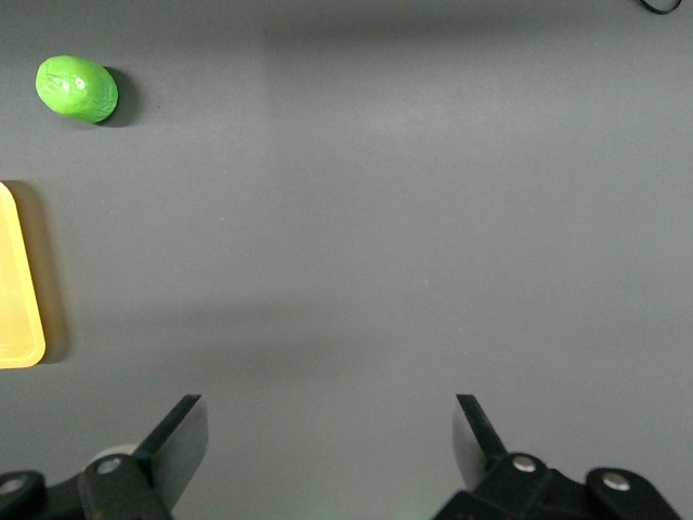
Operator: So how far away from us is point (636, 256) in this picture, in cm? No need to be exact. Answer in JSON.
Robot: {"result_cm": 56}
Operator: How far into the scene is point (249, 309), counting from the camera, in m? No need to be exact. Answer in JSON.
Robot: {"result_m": 0.58}
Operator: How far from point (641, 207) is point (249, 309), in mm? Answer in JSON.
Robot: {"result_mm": 544}
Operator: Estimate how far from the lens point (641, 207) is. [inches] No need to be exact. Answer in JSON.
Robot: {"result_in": 22}
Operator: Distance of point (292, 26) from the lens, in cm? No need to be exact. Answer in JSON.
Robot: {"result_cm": 51}
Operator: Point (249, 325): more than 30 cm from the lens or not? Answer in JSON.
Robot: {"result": true}
